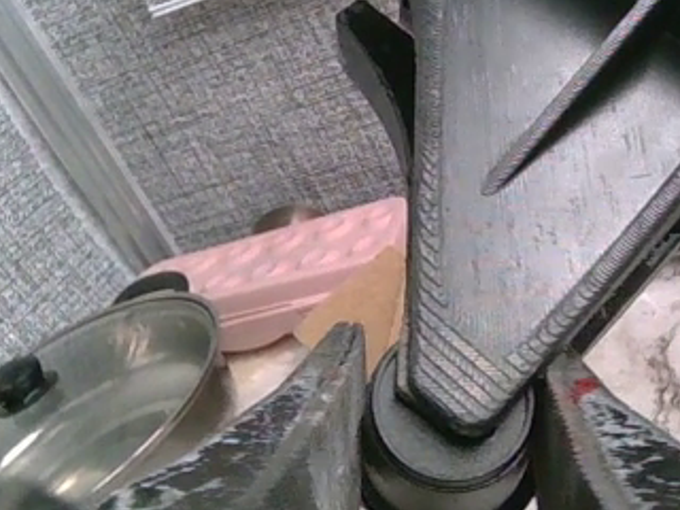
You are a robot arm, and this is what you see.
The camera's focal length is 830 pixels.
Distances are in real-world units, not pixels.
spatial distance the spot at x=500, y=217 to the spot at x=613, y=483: 0.048 meters
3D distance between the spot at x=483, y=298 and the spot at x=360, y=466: 0.030 meters
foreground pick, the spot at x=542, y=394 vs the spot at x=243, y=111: the spot at x=542, y=394
